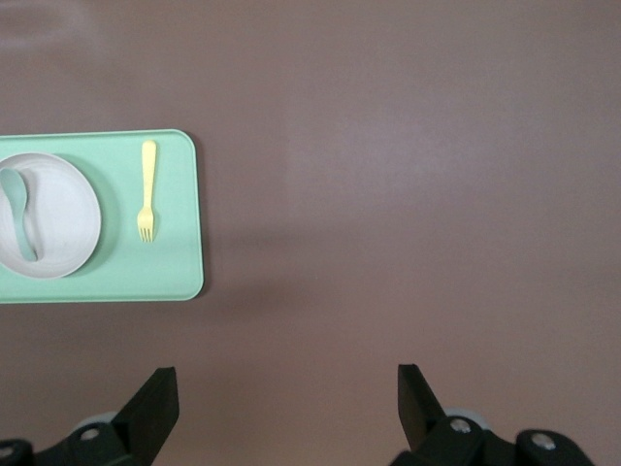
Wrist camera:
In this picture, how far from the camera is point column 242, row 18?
I'd estimate 54.6 centimeters.
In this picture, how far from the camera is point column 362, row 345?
I'd estimate 59.6 centimeters.
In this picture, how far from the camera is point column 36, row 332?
I'd estimate 61.9 centimeters.
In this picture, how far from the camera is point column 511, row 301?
I'd estimate 57.7 centimeters.
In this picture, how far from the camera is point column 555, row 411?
I'd estimate 59.4 centimeters.
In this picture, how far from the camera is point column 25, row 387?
I'd estimate 63.2 centimeters.
